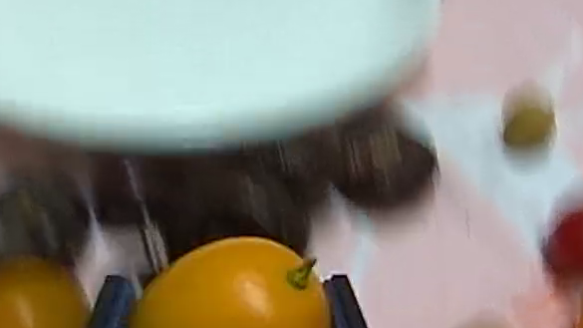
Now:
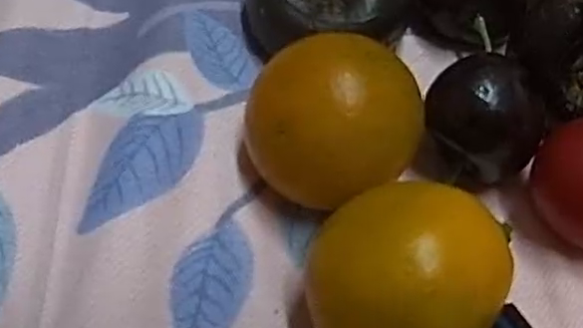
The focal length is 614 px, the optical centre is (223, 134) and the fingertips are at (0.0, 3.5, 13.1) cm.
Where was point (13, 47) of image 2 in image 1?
out of view
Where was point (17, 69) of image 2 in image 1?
out of view
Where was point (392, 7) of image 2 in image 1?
[67, 234]
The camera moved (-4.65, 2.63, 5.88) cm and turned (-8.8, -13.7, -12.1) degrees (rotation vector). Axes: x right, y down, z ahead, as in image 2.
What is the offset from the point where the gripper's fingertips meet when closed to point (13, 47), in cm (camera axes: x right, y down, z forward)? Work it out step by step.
In image 1: out of view, so can't triangulate
Estimated depth ~ 15.8 cm
Right of the camera ~ -5.7 cm
Down from the camera ~ -2.4 cm
Offset = (right, down, depth) - fingertips = (-5.7, -2.4, 15.8) - (0.0, 3.5, 13.1) = (-5.7, -5.9, 2.7) cm
If I closed now, would that point be between the fingertips? no
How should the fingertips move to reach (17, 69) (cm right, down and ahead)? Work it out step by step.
In image 1: out of view, so can't triangulate
Estimated depth ~ 15.3 cm
Right of the camera ~ -5.4 cm
Down from the camera ~ -1.7 cm
Offset = (right, down, depth) - fingertips = (-5.4, -1.7, 15.3) - (0.0, 3.5, 13.1) = (-5.4, -5.2, 2.2) cm
If I closed now, would that point be between the fingertips? no
